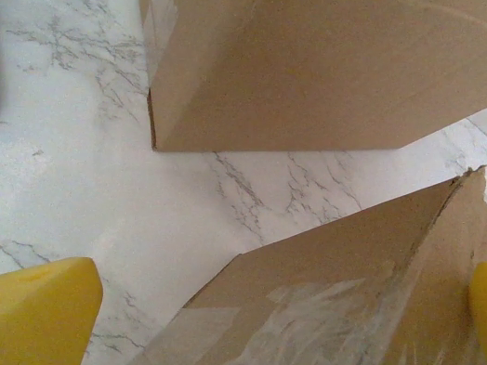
If every pixel's y were replaced by height minus y, which side would the cardboard at column 353, row 303 land on, left or right? Answer: right
In normalised coordinates running from -1 at the right edge to +1 at the left edge, is the cardboard at column 353, row 303's horizontal coordinate negative or positive? Answer: negative
